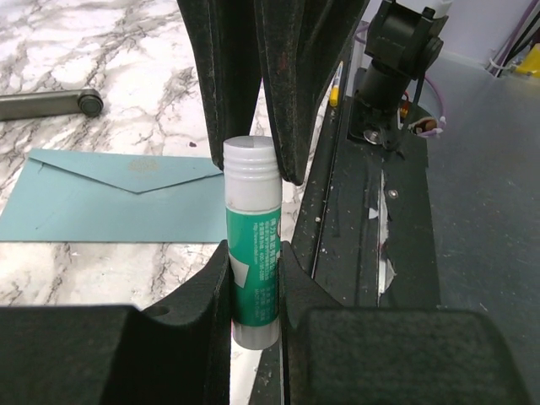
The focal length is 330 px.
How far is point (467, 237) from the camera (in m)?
0.372
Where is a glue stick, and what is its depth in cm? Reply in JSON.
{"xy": [250, 162], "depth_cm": 10.2}
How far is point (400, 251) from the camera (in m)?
0.340
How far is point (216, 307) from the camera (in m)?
0.077
